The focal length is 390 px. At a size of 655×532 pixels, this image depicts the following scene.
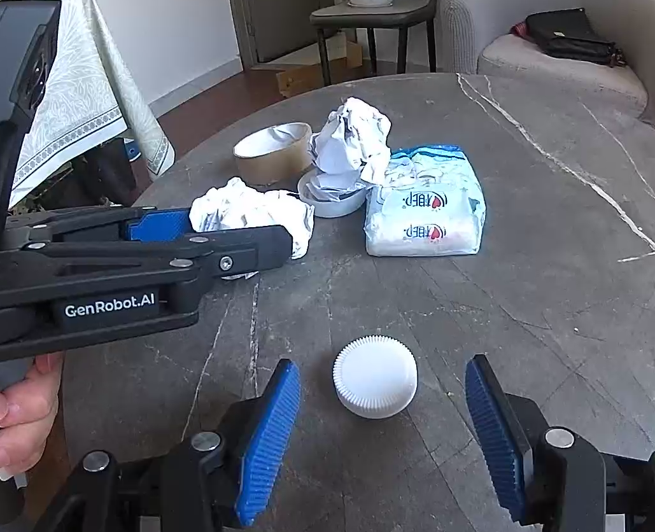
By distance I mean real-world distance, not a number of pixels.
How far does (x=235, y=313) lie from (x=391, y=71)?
1811mm

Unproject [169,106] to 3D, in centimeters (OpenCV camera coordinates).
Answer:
(-93.2, -89.4, 197.8)

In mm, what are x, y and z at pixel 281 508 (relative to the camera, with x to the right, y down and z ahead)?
(-18, 82, 114)

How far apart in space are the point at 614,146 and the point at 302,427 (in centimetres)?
30.0

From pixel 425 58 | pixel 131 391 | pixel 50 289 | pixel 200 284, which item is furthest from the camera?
pixel 425 58

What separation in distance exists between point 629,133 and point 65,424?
1.459 feet

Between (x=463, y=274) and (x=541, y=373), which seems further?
(x=463, y=274)

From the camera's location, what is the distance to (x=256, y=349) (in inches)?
6.39

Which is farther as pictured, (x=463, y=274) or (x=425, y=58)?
(x=425, y=58)

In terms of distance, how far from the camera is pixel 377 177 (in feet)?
0.62

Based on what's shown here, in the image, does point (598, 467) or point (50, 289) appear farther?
point (50, 289)

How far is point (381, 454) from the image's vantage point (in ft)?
0.40

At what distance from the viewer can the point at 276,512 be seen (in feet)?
0.37

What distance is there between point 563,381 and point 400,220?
102mm

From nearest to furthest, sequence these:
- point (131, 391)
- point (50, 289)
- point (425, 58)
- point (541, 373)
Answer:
point (50, 289) → point (541, 373) → point (131, 391) → point (425, 58)

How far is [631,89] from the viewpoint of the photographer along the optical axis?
696 mm

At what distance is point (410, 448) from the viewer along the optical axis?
123 millimetres

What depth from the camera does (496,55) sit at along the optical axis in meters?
0.86

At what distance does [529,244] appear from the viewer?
0.18 metres

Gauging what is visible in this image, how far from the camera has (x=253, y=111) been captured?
171.1cm

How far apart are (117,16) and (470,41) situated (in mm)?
1726

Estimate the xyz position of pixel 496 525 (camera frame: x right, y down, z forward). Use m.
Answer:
(0.051, 0.085, 0.097)

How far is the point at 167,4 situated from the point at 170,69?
0.39 metres
